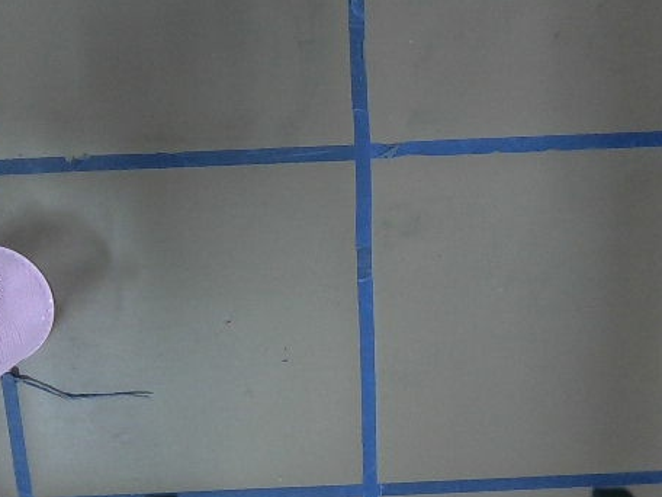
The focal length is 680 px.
Pixel (569, 154) lies at roughly 17.3 inches from the camera.
Pixel (516, 47) is at a depth of 16.8 inches.
The camera sees pixel (7, 198) at a depth of 17.3 inches.
